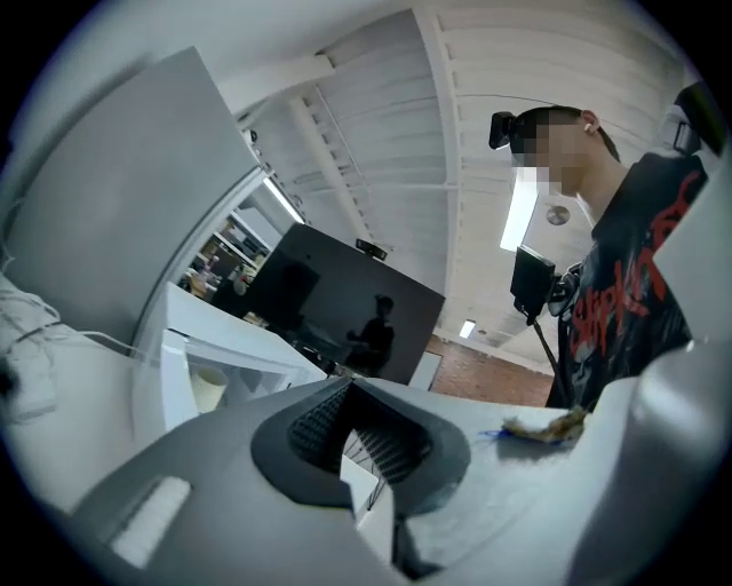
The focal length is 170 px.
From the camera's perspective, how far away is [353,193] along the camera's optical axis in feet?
7.749

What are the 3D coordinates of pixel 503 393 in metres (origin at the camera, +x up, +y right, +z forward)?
(-2.645, 3.474, 3.351)

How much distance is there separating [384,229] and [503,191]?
180.4 centimetres

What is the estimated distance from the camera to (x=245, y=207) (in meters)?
3.257

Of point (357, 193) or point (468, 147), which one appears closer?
point (468, 147)

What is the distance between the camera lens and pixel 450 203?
1.536 m

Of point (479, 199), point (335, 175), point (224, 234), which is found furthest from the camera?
point (224, 234)

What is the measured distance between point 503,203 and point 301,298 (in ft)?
6.734

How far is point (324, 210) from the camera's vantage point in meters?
2.942

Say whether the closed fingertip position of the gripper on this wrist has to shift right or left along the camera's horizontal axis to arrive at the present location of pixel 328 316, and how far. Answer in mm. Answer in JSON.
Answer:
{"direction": "left", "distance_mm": 253}

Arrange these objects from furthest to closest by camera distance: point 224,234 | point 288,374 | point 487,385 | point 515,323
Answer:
point 487,385 → point 515,323 → point 224,234 → point 288,374

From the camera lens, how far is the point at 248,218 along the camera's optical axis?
3.260m

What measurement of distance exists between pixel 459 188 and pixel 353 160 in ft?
4.270

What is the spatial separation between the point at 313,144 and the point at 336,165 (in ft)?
1.387

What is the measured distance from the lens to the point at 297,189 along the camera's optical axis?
277.0 centimetres

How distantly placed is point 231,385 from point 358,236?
2.762 meters

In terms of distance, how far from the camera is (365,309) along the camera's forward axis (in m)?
1.084

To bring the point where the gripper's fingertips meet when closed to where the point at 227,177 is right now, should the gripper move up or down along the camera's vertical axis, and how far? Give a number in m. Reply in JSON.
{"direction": "up", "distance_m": 0.421}

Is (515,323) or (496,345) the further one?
(496,345)

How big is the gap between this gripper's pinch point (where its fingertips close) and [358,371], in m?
0.996

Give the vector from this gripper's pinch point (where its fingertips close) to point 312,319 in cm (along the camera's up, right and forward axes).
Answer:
(-13.1, -35.1, 91.9)

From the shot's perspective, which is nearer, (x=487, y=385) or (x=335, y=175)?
(x=335, y=175)

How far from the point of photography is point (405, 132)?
1.292 meters

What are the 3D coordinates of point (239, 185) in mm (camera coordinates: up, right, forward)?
(359, -443, 458)

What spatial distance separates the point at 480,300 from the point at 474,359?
2090 millimetres

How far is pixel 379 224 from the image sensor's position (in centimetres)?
272.2

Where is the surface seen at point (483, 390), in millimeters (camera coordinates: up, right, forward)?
(-2597, 2959, 3584)
